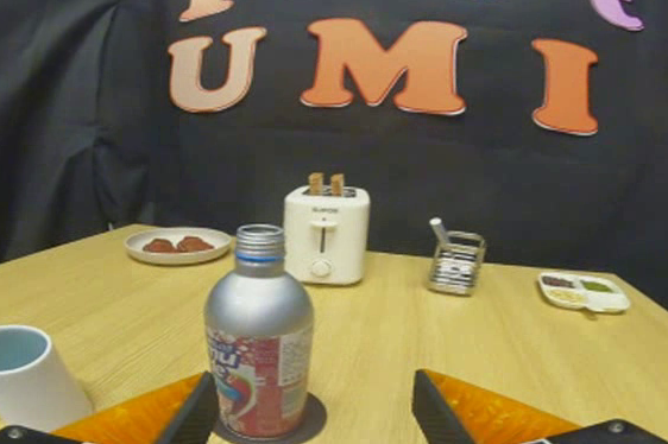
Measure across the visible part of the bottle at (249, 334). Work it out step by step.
Actual size ≈ 6.0 cm
Edge pixels: (207, 338), (313, 328)
Apparent size = √((313 - 207)² + (338 - 328)²) = 106 px
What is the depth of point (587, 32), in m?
0.538
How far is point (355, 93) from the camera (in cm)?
76.1
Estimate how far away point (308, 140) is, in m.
0.825
